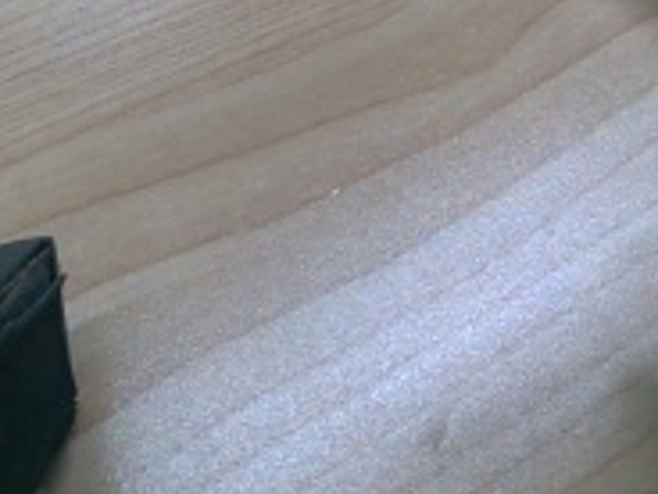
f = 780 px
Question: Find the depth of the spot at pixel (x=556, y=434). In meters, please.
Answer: 0.101 meters

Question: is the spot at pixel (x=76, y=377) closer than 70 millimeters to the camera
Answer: nope

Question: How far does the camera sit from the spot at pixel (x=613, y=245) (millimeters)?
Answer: 114 millimeters

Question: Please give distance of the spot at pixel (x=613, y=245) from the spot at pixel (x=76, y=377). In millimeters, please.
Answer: 79 millimeters

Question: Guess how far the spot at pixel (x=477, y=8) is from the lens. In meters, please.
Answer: 0.135 meters

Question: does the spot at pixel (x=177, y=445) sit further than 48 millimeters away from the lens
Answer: yep

